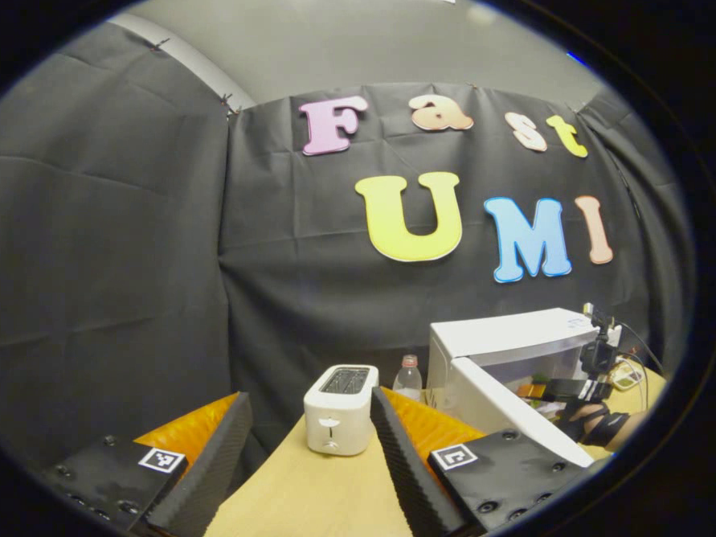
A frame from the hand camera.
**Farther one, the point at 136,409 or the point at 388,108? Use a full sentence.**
Between the point at 136,409 and the point at 388,108, the more distant from the lens is the point at 388,108.

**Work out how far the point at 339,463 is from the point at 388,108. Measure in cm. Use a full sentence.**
The segment joining the point at 339,463 and the point at 388,108 has a length of 136.6 cm.

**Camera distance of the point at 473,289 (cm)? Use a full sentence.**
The distance between the lens and the point at 473,289 is 76.3 cm.

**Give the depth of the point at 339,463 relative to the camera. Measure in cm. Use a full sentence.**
From the lens, the point at 339,463 is about 39.1 cm away.

